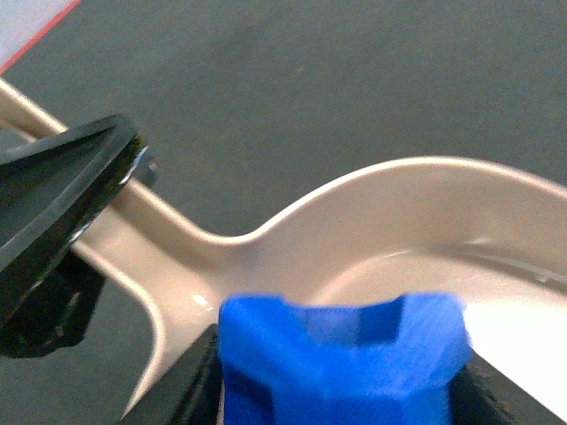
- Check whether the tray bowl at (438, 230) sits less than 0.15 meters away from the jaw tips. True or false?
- true
